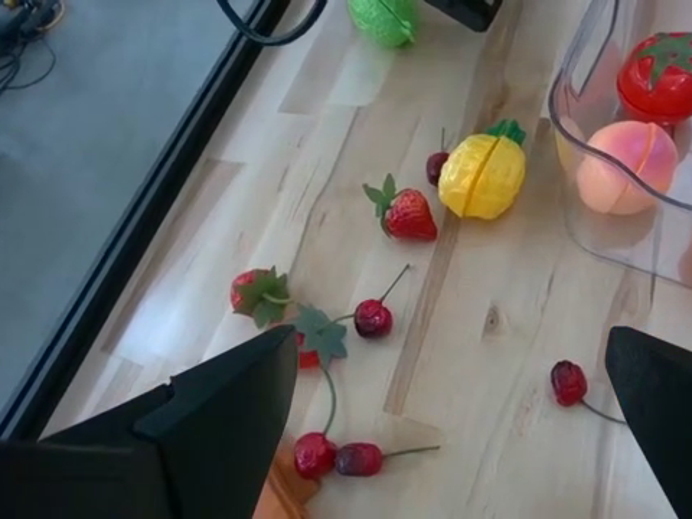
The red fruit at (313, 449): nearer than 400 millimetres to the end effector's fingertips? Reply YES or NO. YES
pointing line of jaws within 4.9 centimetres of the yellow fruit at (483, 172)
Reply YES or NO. YES
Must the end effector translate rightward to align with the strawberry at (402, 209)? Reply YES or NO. NO
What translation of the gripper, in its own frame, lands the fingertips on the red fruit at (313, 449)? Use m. 0.064 metres to the left / 0.124 metres down / 0.105 metres forward
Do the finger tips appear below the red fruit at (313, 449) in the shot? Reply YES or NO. NO
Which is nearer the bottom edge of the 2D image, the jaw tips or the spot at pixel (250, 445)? the spot at pixel (250, 445)
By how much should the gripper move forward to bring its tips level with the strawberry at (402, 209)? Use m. 0.191 metres
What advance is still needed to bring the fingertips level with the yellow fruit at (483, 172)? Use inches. 7.1 inches
